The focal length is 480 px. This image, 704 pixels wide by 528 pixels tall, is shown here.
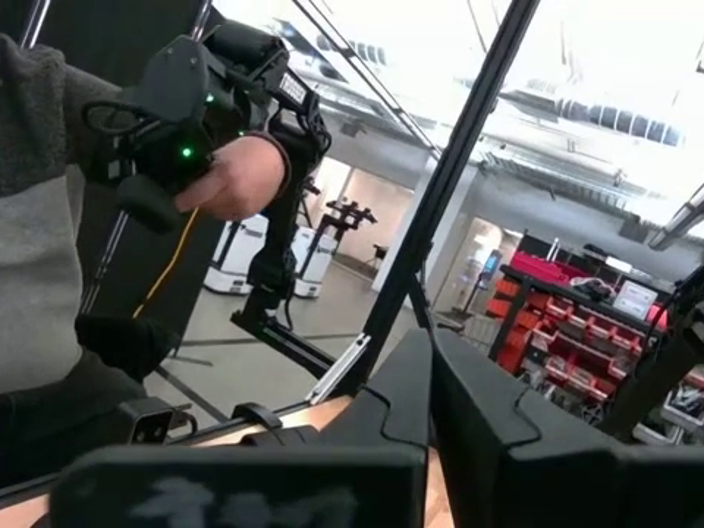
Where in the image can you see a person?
[11, 220]

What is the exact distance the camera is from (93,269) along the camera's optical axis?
1969 mm

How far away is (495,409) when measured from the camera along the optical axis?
65 mm

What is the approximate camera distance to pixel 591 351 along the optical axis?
80.87 inches

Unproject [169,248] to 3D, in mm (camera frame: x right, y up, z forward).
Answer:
(-819, 69, 2192)

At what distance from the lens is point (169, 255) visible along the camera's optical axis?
2208 mm

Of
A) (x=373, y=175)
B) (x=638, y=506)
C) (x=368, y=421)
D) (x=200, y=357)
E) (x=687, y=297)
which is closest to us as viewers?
(x=638, y=506)

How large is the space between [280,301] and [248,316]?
0.214 feet

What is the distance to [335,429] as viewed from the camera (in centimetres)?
6.1

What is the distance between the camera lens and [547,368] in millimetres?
2108

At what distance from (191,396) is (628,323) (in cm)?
192.1

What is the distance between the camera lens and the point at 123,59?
5.475ft

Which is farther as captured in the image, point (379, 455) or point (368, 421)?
point (368, 421)

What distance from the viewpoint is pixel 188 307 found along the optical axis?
244.3 cm

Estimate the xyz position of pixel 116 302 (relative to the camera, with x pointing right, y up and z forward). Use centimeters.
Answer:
(-100.7, -16.8, 209.5)

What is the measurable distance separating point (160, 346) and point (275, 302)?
1.088ft

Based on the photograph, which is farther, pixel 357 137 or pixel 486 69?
pixel 357 137

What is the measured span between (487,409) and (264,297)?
0.852 m
